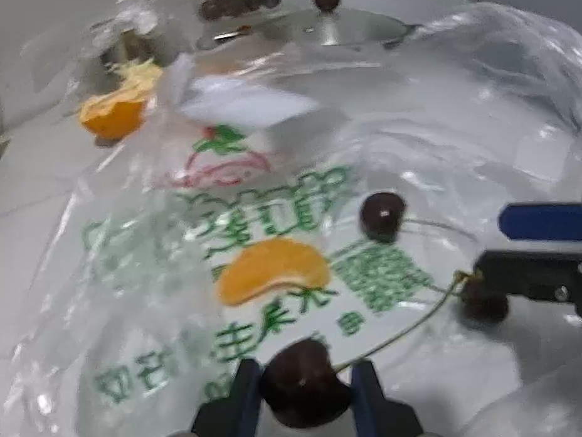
If this photo were turned upside down, which would then appear lower in it: the peeled orange segment or the dark red cherry @ (306, 395)?
the peeled orange segment
Would it be correct to say the dark red cherry @ (306, 395) sits farther from the lens than the peeled orange segment?
no
Does the dark red cherry @ (306, 395) fail to be farther from the camera than the peeled orange segment?
yes
